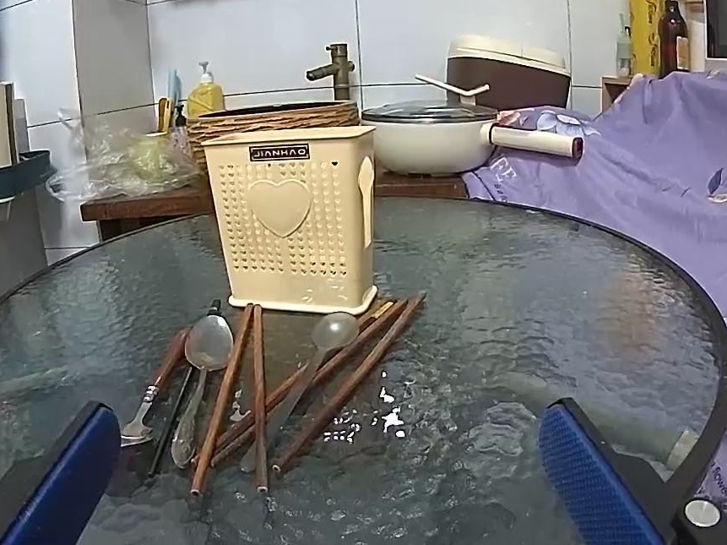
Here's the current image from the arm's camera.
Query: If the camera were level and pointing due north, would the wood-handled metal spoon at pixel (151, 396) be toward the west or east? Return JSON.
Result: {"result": "west"}
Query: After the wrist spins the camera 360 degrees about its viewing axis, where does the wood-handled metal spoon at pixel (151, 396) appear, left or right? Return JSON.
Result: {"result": "left"}
